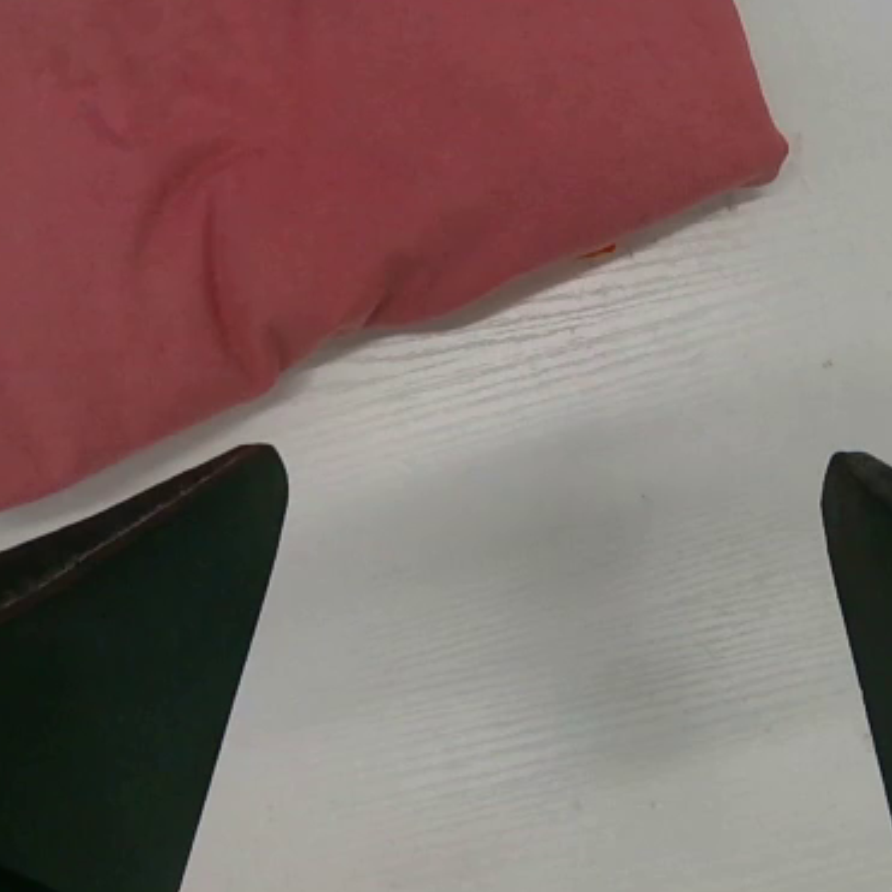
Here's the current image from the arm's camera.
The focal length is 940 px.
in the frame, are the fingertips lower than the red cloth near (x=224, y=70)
Yes.
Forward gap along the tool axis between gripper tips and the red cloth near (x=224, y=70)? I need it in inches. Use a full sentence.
In the pointing direction, the distance still to close between the jaws and the red cloth near (x=224, y=70) is 6.5 in.
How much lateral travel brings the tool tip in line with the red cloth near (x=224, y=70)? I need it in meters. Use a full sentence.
The sideways correction needed to align the end effector with the red cloth near (x=224, y=70) is 0.105 m left.
